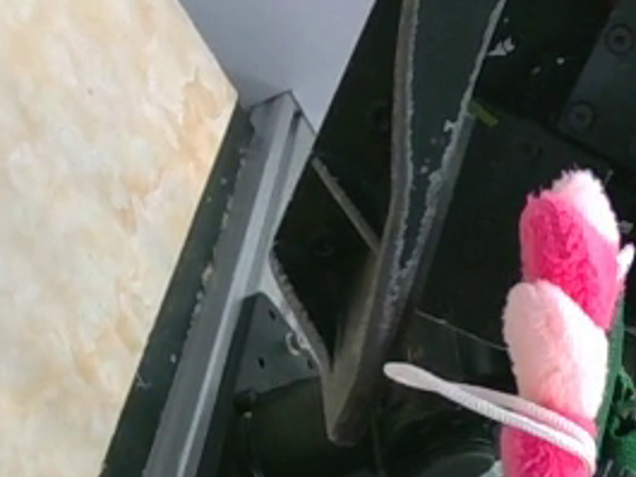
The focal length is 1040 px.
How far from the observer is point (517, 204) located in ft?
0.747

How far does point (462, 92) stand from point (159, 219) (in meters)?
0.370

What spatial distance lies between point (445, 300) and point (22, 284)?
0.797 ft

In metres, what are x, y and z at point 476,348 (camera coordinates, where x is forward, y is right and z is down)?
(0.230, 0.035, 0.024)

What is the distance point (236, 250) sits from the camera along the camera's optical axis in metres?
0.606

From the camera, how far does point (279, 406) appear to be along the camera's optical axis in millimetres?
506

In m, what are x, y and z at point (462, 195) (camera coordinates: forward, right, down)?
(0.229, 0.032, -0.010)

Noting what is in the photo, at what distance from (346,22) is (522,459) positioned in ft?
2.082

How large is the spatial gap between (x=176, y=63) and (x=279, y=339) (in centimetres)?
16.7

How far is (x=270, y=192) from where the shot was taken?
67.1 centimetres

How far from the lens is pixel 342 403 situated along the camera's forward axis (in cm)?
16.9

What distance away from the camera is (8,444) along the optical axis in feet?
1.278

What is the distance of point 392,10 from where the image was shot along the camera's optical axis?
216 mm

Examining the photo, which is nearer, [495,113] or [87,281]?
[495,113]

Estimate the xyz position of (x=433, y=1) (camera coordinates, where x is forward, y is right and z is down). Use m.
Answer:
(0.196, 0.022, -0.043)

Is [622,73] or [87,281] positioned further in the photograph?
[87,281]

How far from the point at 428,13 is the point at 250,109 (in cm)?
58.5

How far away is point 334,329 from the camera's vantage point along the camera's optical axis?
0.205 meters

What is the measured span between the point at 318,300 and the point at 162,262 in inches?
12.70

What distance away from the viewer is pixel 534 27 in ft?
0.727
